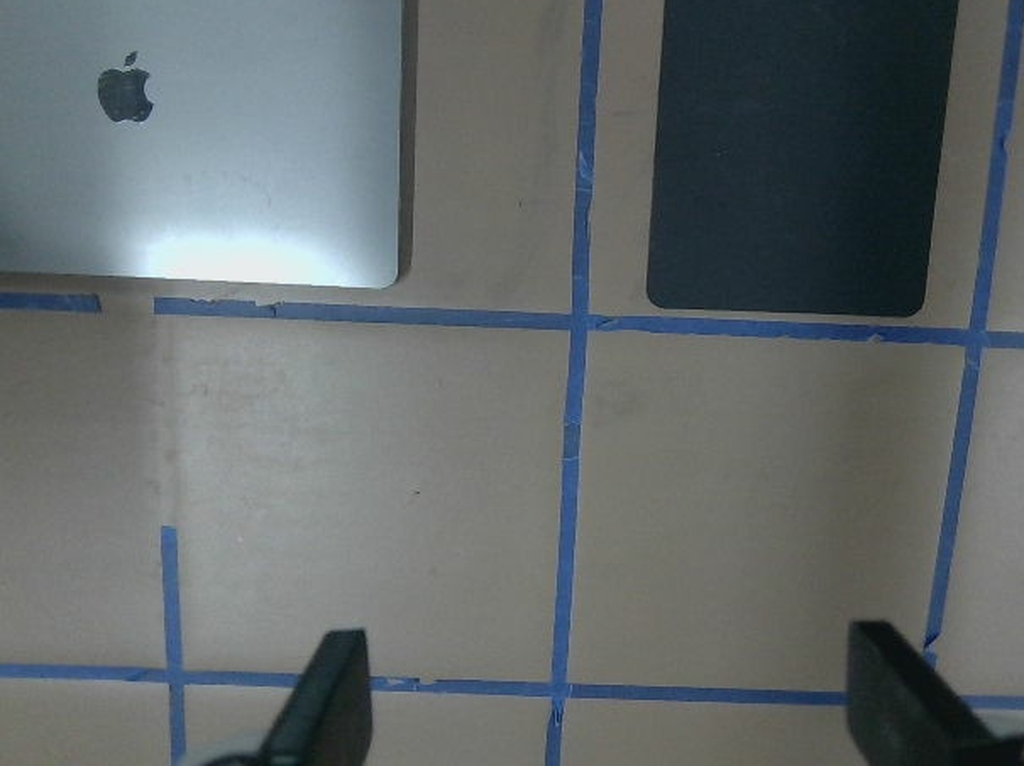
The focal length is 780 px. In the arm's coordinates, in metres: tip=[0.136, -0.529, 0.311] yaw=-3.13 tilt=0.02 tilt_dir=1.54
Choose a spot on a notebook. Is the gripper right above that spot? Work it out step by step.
Notebook: at (203, 105)
Where the gripper would land: (567, 397)
Gap right in the image ≈ -0.202 m
Gap up in the image ≈ 0.171 m
Image right, in the arm's axes = (cos(yaw), sin(yaw)) = (cos(-3.13), sin(-3.13)) = (-1.000, -0.012)
Image up, in the arm's axes = (-sin(yaw), cos(yaw)) = (0.012, -1.000)
Move = gap right × image right + gap up × image up = -0.202 × (-1.000, -0.012) + 0.171 × (0.012, -1.000) = (0.204, -0.169) m
Target = tip + move = (0.136, -0.529) + (0.204, -0.169) = (0.340, -0.698) m
Length of the move = √(0.204² + (-0.169)²) = 0.265 m
Lined up (within 0.02 m)? 0.265 ≥ 0.02, so no
